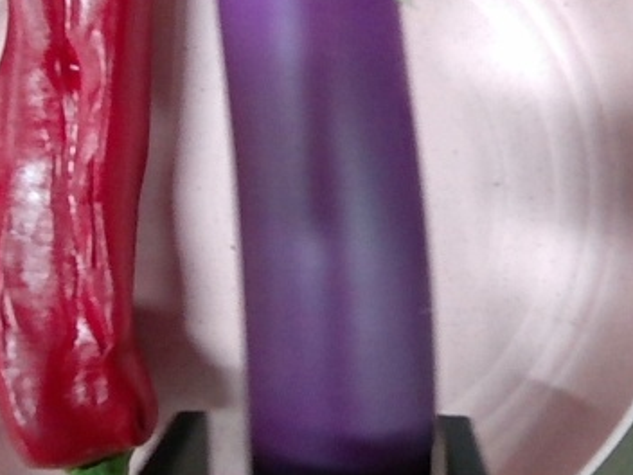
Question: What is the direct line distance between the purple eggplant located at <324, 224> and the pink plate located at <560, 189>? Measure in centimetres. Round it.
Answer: ~7 centimetres

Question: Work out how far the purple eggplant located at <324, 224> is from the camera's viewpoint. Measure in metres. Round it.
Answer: Somewhere near 0.14 metres.

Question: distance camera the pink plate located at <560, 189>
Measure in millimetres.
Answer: It's roughly 169 millimetres from the lens.

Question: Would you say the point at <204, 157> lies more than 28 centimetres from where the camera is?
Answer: No

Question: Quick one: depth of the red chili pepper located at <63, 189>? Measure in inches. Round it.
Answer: It's about 6 inches away.

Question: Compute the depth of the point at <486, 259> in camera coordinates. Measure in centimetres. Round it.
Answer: Depth: 18 centimetres.

